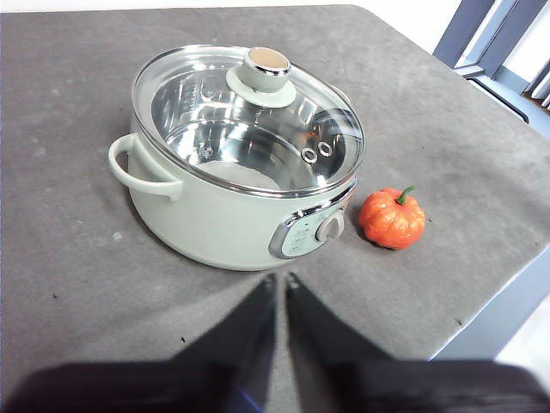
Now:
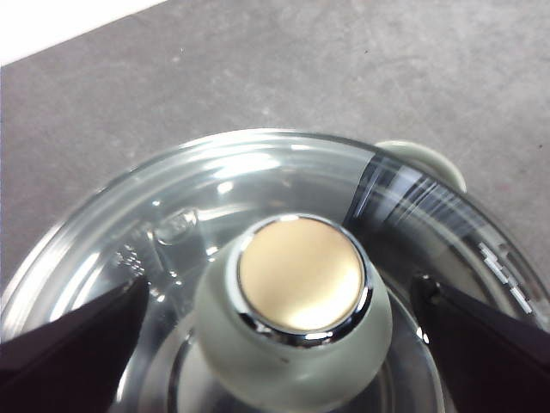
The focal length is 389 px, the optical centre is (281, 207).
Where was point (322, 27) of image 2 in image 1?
[313, 52]
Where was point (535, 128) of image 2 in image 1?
[424, 139]
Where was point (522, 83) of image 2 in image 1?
[426, 116]
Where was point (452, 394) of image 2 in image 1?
on the gripper
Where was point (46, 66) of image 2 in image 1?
[129, 18]
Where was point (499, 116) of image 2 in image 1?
[405, 127]
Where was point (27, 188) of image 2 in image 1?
[106, 76]
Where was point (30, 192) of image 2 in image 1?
[108, 78]
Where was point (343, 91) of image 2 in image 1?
hidden
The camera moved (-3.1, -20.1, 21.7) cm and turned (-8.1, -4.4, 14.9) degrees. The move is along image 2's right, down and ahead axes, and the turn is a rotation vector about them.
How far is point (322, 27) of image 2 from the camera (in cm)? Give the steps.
Match in image 1: (313, 52)
Lens distortion: small
Corrected for the turn = (313, 52) rotated by (8.1, 4.4, -14.9) degrees = (295, -24)
Shift in y = -24 − 27 = -51 px
Pixels from centre = -24 − 207 = -231 px
Depth = (focal length × move down − pixels from centre × move ahead) ÷ shift = (389 × (-20.1) − (-231) × 21.7) ÷ (-51) = (-7818.9 − (-5012.7)) ÷ (-51) = -2806.2 ÷ (-51) = 55.0 cm
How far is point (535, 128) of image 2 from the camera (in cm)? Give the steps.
Match in image 1: (424, 139)
Lens distortion: small
Corrected for the turn = (424, 139) rotated by (8.1, 4.4, -14.9) degrees = (434, 36)
Shift in x = 434 − 535 = -101 px
Pixels from centre = 434 − 281 = 153 px
Depth = (focal length × move right − pixels from centre × move ahead) ÷ shift = (389 × (-3.1) − 153 × 21.7) ÷ (-101) = (-1205.9 − 3320.1) ÷ (-101) = -4526 ÷ (-101) = 44.8 cm
